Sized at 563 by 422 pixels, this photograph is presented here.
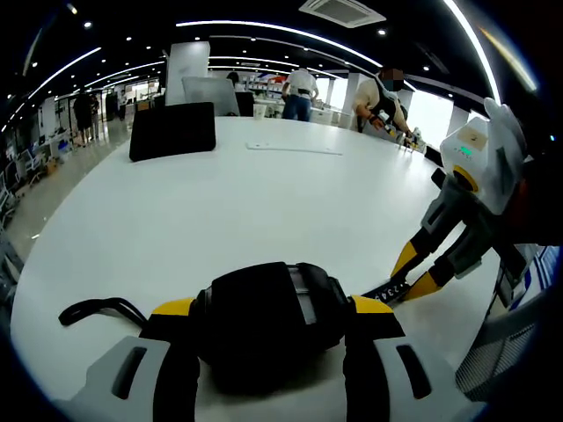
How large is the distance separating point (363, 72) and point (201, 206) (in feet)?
21.50

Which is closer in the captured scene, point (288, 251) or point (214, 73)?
point (288, 251)

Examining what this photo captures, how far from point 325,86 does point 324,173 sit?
6597mm

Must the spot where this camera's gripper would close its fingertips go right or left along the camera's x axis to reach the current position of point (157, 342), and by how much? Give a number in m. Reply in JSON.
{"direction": "left", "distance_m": 0.054}

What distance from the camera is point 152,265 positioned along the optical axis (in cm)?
15.9

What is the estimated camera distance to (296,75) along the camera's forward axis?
83.00 inches

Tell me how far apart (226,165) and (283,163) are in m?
0.13

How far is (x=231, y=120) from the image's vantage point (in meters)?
0.81

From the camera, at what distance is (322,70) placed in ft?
16.07

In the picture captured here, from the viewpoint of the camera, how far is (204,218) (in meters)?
0.23

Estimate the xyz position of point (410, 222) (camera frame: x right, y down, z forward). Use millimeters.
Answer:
(261, 19, 297)

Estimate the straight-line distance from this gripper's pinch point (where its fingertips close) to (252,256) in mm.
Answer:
87

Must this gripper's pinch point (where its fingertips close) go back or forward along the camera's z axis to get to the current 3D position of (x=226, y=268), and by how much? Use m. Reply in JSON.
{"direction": "forward", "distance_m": 0.062}

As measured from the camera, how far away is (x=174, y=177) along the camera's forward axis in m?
0.31

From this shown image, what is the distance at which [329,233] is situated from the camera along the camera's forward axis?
244 mm

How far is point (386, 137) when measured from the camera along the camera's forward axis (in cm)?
122.6

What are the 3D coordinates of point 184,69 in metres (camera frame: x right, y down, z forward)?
(-1.998, -3.082, 2.727)

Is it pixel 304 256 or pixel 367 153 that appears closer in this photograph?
pixel 304 256

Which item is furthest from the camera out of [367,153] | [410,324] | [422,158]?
[422,158]

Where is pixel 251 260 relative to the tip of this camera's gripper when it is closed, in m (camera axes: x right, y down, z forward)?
(-0.031, -0.008, 0.076)

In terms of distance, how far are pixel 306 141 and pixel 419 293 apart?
593mm

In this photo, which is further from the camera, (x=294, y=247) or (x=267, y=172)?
(x=267, y=172)

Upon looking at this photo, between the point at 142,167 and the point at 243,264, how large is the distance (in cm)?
34.4

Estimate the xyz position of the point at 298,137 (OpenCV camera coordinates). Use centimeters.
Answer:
(8.0, -28.5, 65.8)

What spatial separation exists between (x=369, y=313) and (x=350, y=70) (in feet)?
22.47

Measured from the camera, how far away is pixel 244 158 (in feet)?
1.36

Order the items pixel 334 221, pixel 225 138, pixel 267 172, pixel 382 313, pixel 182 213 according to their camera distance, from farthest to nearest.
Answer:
1. pixel 225 138
2. pixel 267 172
3. pixel 334 221
4. pixel 182 213
5. pixel 382 313
